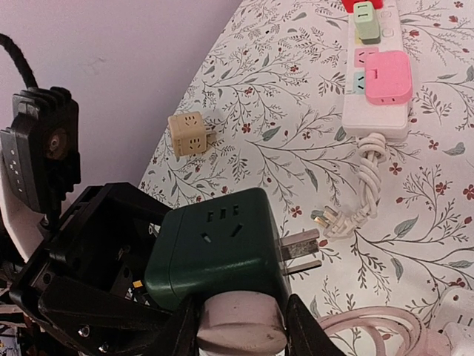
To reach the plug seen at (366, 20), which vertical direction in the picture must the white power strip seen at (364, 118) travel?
up
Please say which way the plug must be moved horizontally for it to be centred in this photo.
left
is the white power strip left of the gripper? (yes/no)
No
